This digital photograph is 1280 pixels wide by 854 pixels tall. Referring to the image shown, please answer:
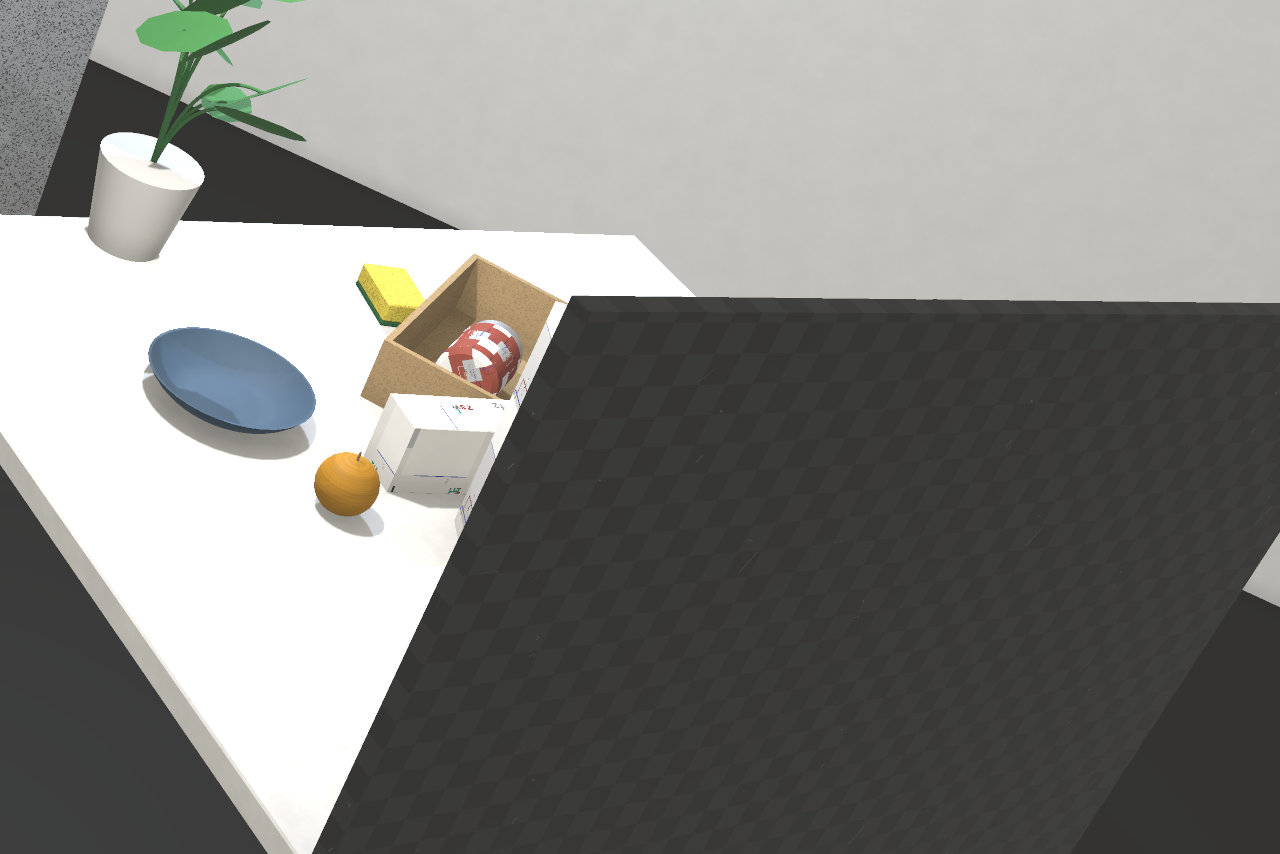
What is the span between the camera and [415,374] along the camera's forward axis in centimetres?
272.9

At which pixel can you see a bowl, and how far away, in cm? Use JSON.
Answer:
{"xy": [231, 380], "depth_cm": 266.6}

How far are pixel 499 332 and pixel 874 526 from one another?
748mm

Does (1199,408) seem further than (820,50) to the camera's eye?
No

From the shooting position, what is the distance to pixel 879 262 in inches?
203.40

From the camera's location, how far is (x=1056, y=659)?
2.591m

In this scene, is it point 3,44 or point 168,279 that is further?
point 3,44

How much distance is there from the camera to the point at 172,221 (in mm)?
2785

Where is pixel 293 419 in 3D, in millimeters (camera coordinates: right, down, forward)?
(-358, -8, 2624)

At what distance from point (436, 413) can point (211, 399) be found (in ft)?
0.762

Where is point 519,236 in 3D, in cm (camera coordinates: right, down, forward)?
(-15.5, -24.5, 326.4)

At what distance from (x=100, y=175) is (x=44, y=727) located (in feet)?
3.235

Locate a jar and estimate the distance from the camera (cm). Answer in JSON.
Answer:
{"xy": [485, 355], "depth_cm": 278.4}

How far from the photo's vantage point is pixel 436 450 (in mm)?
2613

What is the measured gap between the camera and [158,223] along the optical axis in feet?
9.091

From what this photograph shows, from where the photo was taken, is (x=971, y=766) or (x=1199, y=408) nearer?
(x=1199, y=408)

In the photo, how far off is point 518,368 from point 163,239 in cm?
43.7

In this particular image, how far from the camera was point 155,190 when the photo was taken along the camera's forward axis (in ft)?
8.975

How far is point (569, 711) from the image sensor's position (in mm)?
2114
